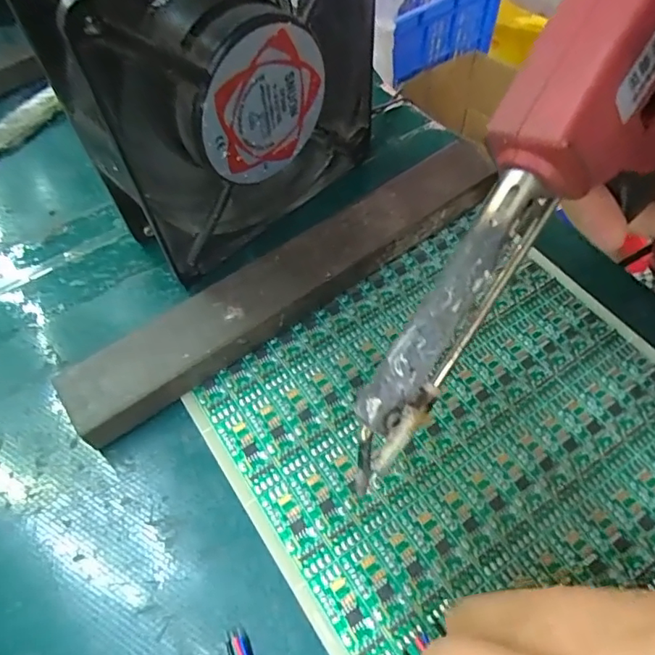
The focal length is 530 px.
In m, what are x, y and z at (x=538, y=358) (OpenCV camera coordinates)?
(0.085, 0.012, 0.212)

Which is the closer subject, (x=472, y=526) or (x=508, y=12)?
(x=472, y=526)

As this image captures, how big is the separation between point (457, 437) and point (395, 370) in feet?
0.221

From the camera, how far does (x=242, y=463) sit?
192 mm

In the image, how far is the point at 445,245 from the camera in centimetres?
24.2

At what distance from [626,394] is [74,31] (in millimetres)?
218

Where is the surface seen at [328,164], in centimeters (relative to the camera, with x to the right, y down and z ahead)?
(0.1, -8.0, 25.7)

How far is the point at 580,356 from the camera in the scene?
211 mm

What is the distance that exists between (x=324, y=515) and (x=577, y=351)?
0.120 meters

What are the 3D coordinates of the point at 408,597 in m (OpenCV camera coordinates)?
(0.026, 0.086, 0.168)

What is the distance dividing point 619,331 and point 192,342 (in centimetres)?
17.2

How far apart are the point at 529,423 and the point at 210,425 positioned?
120 mm

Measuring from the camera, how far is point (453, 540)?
0.176 metres

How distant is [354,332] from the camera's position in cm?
22.0

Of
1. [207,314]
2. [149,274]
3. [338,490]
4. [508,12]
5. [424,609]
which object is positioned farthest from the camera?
[508,12]

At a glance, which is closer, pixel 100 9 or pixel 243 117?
pixel 100 9

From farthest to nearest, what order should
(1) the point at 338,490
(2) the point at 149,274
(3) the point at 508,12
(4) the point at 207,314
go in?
1. (3) the point at 508,12
2. (2) the point at 149,274
3. (4) the point at 207,314
4. (1) the point at 338,490

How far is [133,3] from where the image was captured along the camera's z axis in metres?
0.144

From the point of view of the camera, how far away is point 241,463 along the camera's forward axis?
0.192m

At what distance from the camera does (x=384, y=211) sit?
234 mm

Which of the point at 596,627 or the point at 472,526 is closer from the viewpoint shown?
the point at 596,627

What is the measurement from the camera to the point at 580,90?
132mm

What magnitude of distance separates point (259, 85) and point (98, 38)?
6.2 centimetres
